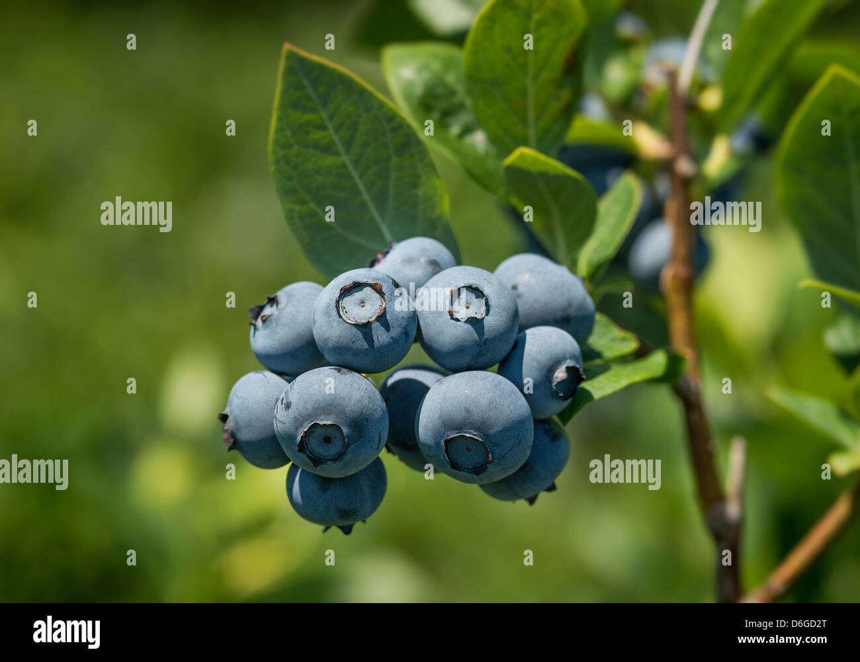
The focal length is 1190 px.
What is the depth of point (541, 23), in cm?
18.9
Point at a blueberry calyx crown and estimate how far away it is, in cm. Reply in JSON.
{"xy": [360, 303], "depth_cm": 15.8}
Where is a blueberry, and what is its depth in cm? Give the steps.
Location: (331, 421)
Opposite edges: (276, 406), (386, 438)
Apparent size = √((386 - 276)² + (438 - 406)²) = 115 px
True size ≈ 1.5 cm
Depth = focal length × true size / apparent size = 1190 × 1.5 / 115 = 15.5 cm
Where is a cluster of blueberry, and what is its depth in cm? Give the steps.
Location: (413, 397)
Opposite edges: (223, 423), (587, 338)
Apparent size = √((587 - 223)² + (423 - 338)²) = 374 px
True size ≈ 5.1 cm
Depth = focal length × true size / apparent size = 1190 × 5.1 / 374 = 16.2 cm
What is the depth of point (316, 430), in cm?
15.6
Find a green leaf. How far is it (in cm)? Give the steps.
Location: (348, 168)
Opposite edges: (283, 51), (391, 240)
Apparent size = √((391 - 283)² + (240 - 51)²) = 218 px
True size ≈ 3.3 cm
Depth = focal length × true size / apparent size = 1190 × 3.3 / 218 = 18.0 cm
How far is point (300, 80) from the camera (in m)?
0.174
